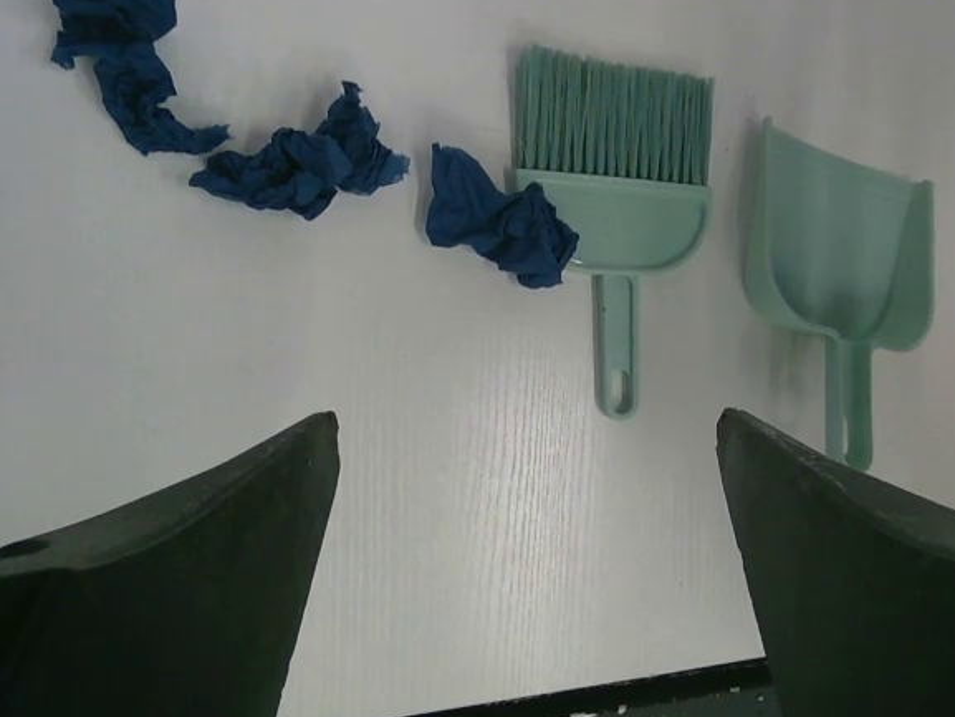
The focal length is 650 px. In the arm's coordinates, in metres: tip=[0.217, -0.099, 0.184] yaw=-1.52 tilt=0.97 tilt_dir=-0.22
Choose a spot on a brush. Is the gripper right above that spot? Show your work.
Brush: at (613, 169)
Going straight down, the gripper lands at: (402, 404)
Gap right in the image: about 0.114 m
Gap up in the image: about 0.126 m
Image right, in the arm's axes = (cos(yaw), sin(yaw)) = (cos(-1.52), sin(-1.52)) = (0.051, -0.999)
Image up, in the arm's axes = (-sin(yaw), cos(yaw)) = (0.999, 0.051)
Move = gap right * image right + gap up * image up = 0.114 * (0.051, -0.999) + 0.126 * (0.999, 0.051) = (0.132, -0.107) m
Target = tip + move = (0.217, -0.099) + (0.132, -0.107) = (0.349, -0.206) m
Distance to move = sqrt(0.132^2 + (-0.107)^2) = 0.170 m
Lined up (within 0.02 m)? 0.170 >= 0.02, so no
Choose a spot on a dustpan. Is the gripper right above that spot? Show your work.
Dustpan: at (839, 257)
Going straight down, the gripper lands at: (402, 404)
Gap right in the image: about 0.280 m
Gap up in the image: about 0.089 m
Image right, in the arm's axes = (cos(yaw), sin(yaw)) = (cos(-1.52), sin(-1.52)) = (0.051, -0.999)
Image up, in the arm's axes = (-sin(yaw), cos(yaw)) = (0.999, 0.051)
Move = gap right * image right + gap up * image up = 0.280 * (0.051, -0.999) + 0.089 * (0.999, 0.051) = (0.103, -0.275) m
Target = tip + move = (0.217, -0.099) + (0.103, -0.275) = (0.320, -0.374) m
Distance to move = sqrt(0.103^2 + (-0.275)^2) = 0.294 m
Lined up (within 0.02 m)? 0.294 >= 0.02, so no
